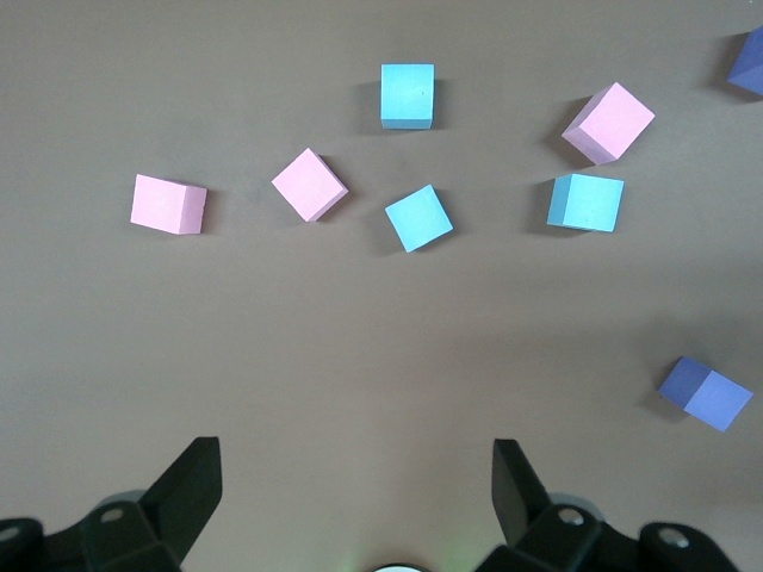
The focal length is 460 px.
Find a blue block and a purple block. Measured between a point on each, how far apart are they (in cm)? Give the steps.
Blue block: pixel (407, 82), depth: about 52.3 cm
Purple block: pixel (165, 205), depth: about 55.7 cm
Difference across the image: about 32.1 cm
Depth difference = 55.7 - 52.3 = 3.4 cm
Straight-line distance = sqrt(difference across the image^2 + depth difference^2) = sqrt(32.1^2 + 3.4^2) = 32.3 cm
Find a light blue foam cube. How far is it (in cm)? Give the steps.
Location: (420, 219)
Opposite edges: (396, 230), (442, 206)
Size in the image = sqrt((442 - 396)^2 + (230 - 206)^2) = 52 px
Actual size: about 6.0 cm
Depth = focal length * actual size / size in the image = 460 * 6.0 / 52 = 53.1 cm
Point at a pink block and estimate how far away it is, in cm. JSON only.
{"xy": [610, 122], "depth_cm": 52.1}
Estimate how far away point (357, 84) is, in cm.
58.2
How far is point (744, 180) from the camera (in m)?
0.58
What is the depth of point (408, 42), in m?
0.57
